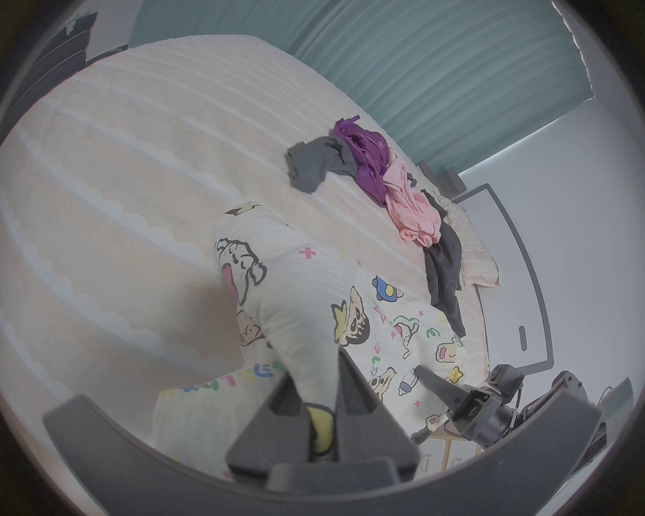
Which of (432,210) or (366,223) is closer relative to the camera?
(366,223)

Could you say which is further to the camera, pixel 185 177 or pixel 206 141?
pixel 206 141

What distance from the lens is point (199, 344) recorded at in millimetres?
106

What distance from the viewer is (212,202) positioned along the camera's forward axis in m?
0.151

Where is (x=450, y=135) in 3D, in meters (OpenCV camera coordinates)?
(1.121, -1.077, 1.102)

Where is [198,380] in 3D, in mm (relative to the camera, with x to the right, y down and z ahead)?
(-91, 90, 95)

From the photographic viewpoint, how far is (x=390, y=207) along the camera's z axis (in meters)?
0.388

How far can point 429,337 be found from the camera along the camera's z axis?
0.165 metres

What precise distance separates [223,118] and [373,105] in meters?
1.368

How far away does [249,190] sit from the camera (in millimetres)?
182

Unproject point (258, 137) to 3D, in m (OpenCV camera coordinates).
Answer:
(-0.095, -0.182, 0.221)

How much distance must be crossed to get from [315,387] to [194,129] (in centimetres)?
28.7

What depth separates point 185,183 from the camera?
5.40 inches

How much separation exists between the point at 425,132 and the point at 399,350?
5.656 feet

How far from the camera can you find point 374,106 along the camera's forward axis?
102.6cm

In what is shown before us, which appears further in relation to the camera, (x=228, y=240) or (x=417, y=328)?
(x=417, y=328)

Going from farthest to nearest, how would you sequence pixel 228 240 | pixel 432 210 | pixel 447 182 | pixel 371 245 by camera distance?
1. pixel 447 182
2. pixel 432 210
3. pixel 371 245
4. pixel 228 240

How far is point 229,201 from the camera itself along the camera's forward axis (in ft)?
0.535

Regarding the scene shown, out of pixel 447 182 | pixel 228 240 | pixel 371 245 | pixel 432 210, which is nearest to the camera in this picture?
pixel 228 240

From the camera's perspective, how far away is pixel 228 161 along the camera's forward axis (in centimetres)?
17.6

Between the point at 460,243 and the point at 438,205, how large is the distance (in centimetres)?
18.0

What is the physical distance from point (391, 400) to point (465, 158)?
210.6 cm

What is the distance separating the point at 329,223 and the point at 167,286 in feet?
0.668
